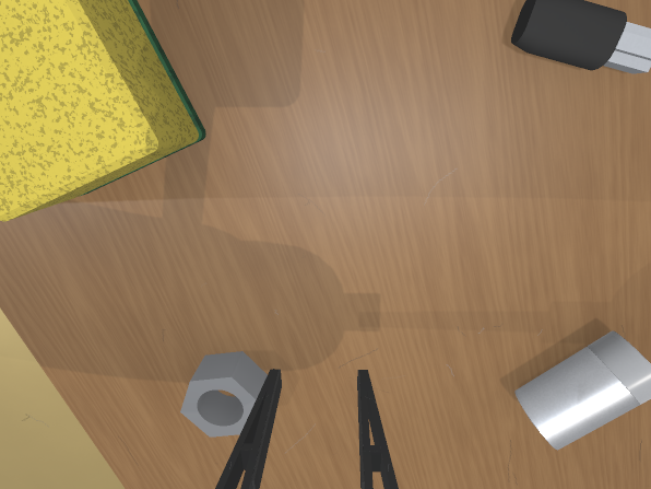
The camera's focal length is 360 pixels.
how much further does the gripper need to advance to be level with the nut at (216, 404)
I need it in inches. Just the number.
1.1
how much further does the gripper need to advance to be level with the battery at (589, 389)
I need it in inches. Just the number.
0.5
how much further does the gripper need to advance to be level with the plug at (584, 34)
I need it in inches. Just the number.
1.0
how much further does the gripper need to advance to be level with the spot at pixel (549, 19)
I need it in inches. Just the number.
1.1
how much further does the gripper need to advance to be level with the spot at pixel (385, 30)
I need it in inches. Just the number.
1.5
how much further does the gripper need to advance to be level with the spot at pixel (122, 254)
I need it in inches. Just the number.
1.5
